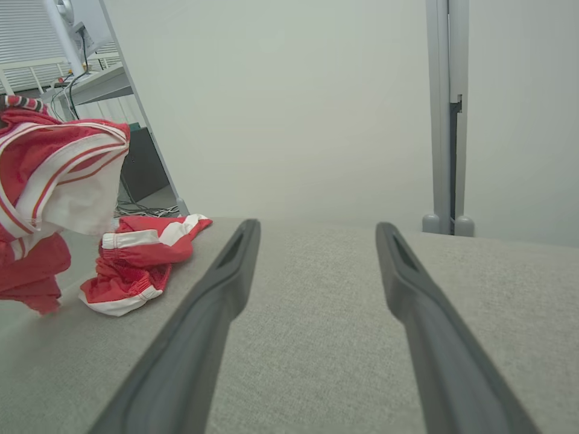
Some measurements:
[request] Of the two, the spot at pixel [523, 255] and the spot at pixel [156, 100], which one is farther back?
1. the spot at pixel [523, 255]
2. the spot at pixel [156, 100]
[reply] 2
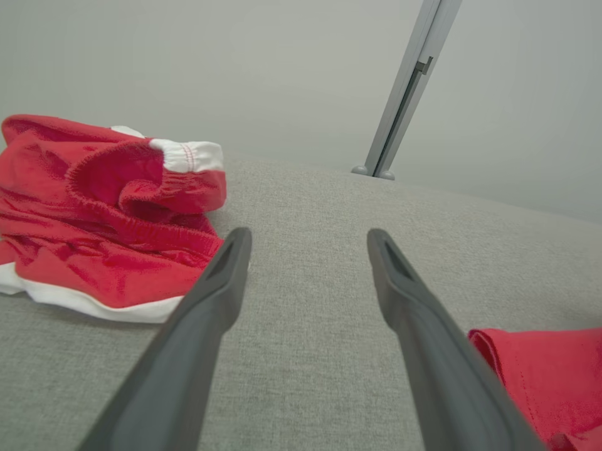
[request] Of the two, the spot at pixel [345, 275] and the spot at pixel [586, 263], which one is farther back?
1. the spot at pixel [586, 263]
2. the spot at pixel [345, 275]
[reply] 1
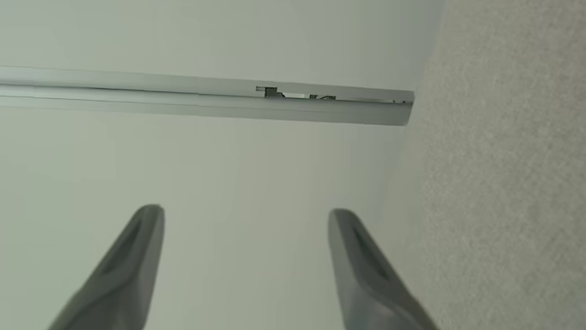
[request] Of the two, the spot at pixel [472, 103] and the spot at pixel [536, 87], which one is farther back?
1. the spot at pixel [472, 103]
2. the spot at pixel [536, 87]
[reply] 1
